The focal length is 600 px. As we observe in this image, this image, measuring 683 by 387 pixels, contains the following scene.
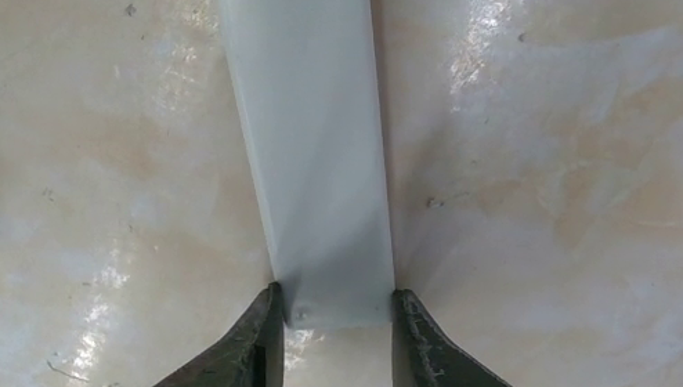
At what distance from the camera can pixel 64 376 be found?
6.54 inches

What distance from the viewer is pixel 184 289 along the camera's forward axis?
0.150 metres

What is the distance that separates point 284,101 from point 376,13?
0.084 feet

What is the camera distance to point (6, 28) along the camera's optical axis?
119mm

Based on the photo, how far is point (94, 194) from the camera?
0.450 feet

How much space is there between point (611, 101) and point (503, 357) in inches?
2.91

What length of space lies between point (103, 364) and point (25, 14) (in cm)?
9.4

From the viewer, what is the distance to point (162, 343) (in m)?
0.159

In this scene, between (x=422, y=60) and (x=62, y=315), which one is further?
(x=62, y=315)

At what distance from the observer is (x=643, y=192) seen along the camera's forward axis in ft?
0.439

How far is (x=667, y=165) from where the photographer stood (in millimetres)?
130

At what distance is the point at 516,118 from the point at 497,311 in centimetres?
5.3

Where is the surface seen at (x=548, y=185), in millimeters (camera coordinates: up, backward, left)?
(2, -134, -47)

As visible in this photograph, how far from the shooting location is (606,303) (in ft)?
0.491

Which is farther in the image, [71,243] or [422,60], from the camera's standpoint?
[71,243]

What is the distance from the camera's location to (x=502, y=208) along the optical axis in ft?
0.449

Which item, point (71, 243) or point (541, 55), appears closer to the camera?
point (541, 55)

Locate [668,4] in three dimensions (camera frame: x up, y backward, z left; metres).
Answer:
(0.036, -0.114, -0.063)

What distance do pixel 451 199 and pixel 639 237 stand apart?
0.047m

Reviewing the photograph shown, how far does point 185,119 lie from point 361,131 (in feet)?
0.122

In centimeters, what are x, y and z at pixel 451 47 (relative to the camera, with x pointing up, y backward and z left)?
(2.9, -11.9, -2.2)
